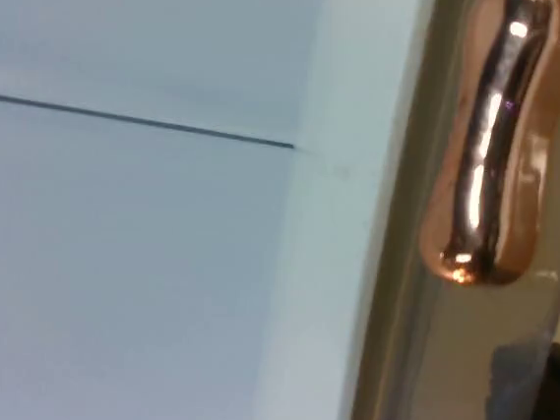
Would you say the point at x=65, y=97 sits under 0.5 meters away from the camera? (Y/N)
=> Y
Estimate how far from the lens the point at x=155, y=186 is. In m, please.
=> Close to 0.396 meters.
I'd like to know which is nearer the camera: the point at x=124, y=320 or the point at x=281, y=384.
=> The nearer one is the point at x=124, y=320.
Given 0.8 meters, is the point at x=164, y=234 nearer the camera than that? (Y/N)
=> Y
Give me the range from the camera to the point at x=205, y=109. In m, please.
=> Maybe 0.393 meters.
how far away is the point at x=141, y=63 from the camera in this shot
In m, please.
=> The point at x=141, y=63 sits about 0.368 meters away.
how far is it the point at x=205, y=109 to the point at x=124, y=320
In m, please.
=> 0.154 meters or so.
